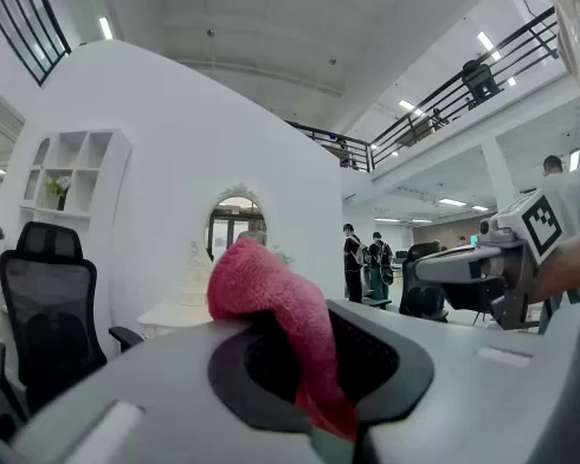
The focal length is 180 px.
the cloth seen at (292, 300) vs the spot at pixel (200, 266) nearer camera = the cloth seen at (292, 300)
front-most of the spot at pixel (187, 283), the spot at pixel (250, 200) = the spot at pixel (187, 283)
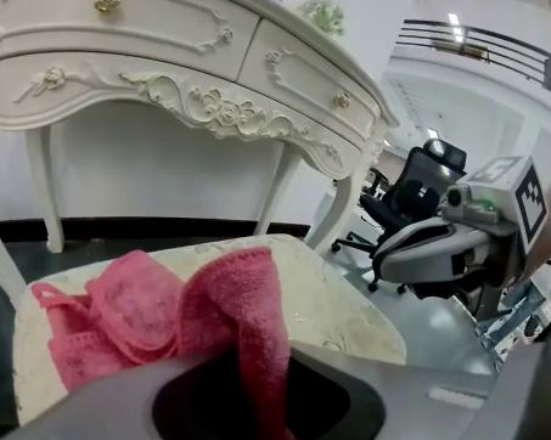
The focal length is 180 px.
the spot at pixel (355, 306) vs the spot at pixel (277, 84) nearer camera = the spot at pixel (355, 306)
front-most of the spot at pixel (365, 110), the seat seen at (343, 306) = the seat seen at (343, 306)
